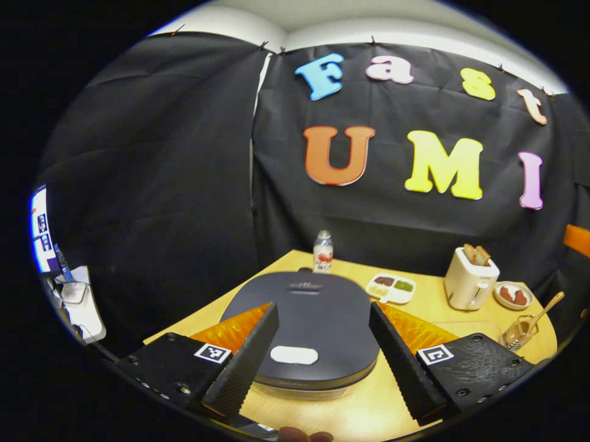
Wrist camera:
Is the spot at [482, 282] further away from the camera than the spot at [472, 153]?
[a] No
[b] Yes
[a]

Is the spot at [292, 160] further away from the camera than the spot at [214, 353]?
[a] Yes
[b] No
[a]

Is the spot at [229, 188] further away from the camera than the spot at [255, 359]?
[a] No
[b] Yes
[b]

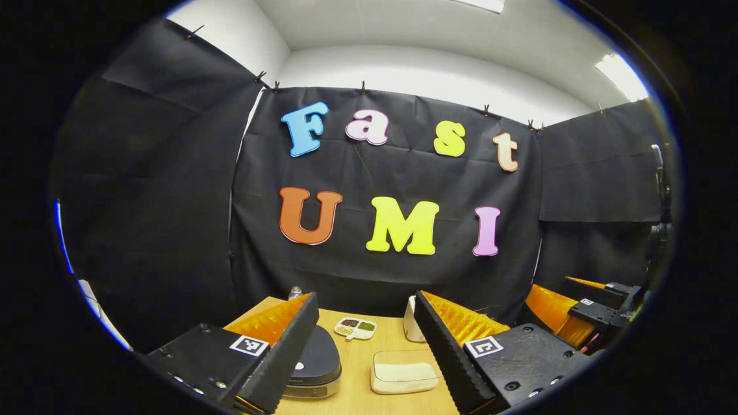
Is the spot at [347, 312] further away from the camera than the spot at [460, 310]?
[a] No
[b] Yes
[b]

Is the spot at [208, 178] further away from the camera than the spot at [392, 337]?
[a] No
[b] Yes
[b]

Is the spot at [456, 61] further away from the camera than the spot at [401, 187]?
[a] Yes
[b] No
[a]

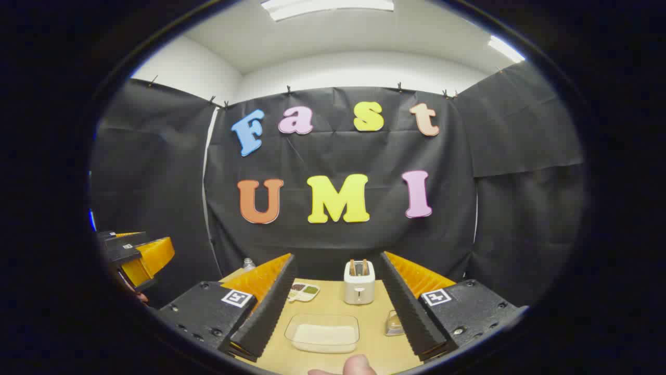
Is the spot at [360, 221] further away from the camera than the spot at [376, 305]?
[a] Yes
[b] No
[a]

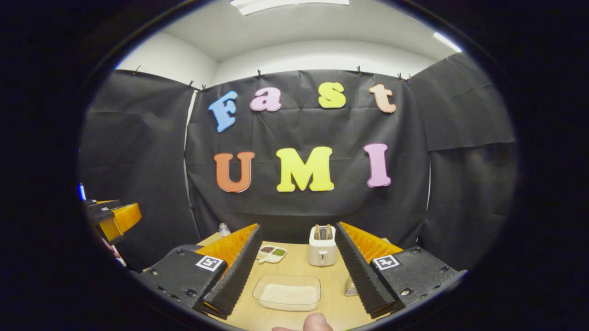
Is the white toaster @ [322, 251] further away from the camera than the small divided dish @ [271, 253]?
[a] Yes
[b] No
[b]

